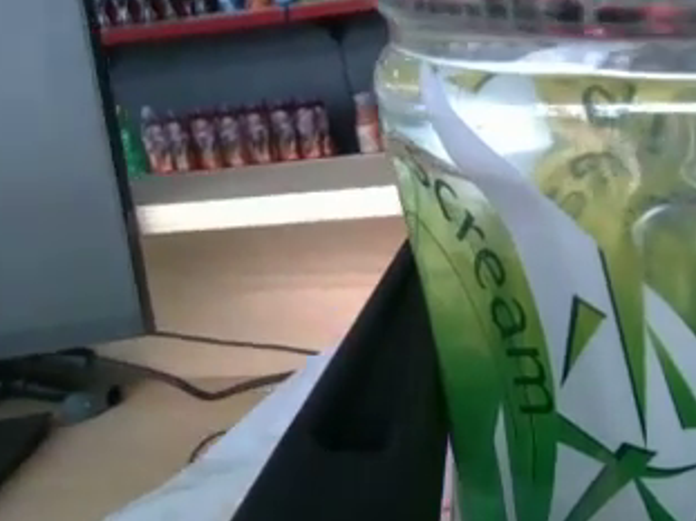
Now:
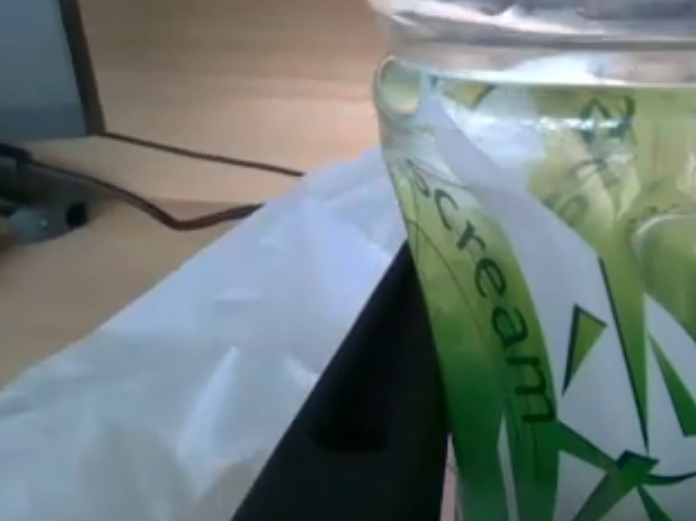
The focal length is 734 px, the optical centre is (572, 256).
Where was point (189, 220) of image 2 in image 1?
[217, 392]
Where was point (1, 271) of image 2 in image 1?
[56, 448]
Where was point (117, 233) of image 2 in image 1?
[147, 408]
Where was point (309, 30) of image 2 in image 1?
[304, 238]
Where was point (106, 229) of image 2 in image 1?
[138, 405]
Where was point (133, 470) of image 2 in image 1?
out of view
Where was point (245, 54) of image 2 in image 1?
[254, 259]
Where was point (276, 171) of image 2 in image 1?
[278, 347]
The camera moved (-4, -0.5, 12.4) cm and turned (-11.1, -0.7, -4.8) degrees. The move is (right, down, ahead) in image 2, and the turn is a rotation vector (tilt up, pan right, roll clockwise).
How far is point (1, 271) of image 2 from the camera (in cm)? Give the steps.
Same point in image 1: (56, 448)
Lens distortion: small
With the camera's turn undone = (56, 448) rotated by (11.1, 0.7, 4.8) degrees = (74, 259)
Parallax in x = 74 - 1 = 73 px
Pixels from centre = 74 - 572 = -498 px
Depth = (focal length * move right - pixels from centre * move ahead) / parallax = (734 * (-4) - (-498) * 12.4) / 73 = (-2936 - (-6175.2)) / 73 = 3239.2 / 73 = 44.4 cm
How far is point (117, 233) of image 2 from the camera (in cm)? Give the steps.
Same point in image 1: (147, 408)
Lens distortion: small
With the camera's turn undone = (147, 408) rotated by (11.1, 0.7, 4.8) degrees = (161, 229)
Parallax in x = 161 - 117 = 44 px
Pixels from centre = 161 - 572 = -411 px
Depth = (focal length * move right - pixels from centre * move ahead) / parallax = (734 * (-4) - (-411) * 12.4) / 44 = (-2936 - (-5096.4)) / 44 = 2160.4 / 44 = 49.1 cm
